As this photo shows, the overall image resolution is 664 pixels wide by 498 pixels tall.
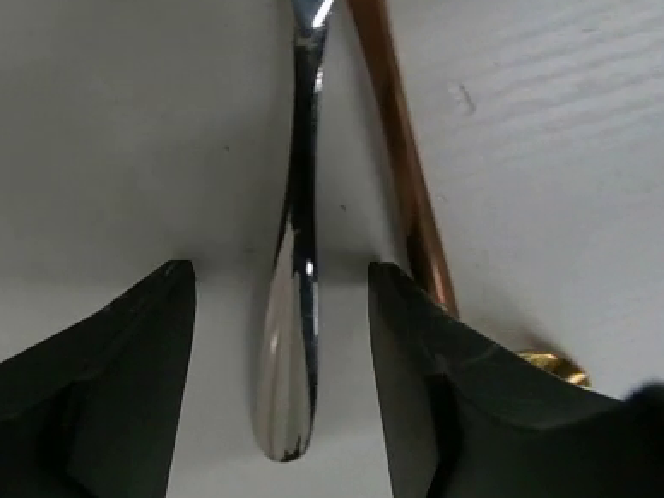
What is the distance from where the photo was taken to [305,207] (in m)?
0.14

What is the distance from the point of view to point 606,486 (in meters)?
0.04

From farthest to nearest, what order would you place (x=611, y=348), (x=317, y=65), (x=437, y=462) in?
(x=611, y=348) > (x=317, y=65) > (x=437, y=462)

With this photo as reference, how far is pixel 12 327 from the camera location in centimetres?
15.8

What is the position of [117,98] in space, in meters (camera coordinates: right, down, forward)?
(-0.041, -0.029, 0.125)

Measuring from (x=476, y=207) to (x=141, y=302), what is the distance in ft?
0.24

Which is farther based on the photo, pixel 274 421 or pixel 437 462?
pixel 274 421

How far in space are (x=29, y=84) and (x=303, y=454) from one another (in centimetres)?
12.2

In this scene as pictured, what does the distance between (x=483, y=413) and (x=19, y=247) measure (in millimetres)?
115

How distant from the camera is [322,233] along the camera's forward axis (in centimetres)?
14.6

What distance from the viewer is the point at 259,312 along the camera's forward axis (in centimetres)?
15.9

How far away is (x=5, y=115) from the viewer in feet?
0.41

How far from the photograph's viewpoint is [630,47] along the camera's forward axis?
12.5 cm

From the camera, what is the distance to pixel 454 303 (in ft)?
0.52

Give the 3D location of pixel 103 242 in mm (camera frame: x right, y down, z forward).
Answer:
(-50, -2, 145)

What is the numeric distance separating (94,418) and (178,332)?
5.1cm

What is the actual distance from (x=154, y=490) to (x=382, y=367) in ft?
0.15

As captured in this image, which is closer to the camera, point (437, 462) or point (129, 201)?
point (437, 462)

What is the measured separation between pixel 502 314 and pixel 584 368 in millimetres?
31

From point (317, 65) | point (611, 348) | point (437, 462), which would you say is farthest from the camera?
point (611, 348)

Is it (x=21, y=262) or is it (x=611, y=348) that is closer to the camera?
(x=21, y=262)

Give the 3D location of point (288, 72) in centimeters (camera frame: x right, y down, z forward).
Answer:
(-0.8, -3.3, 12.4)

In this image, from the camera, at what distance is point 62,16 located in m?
0.12
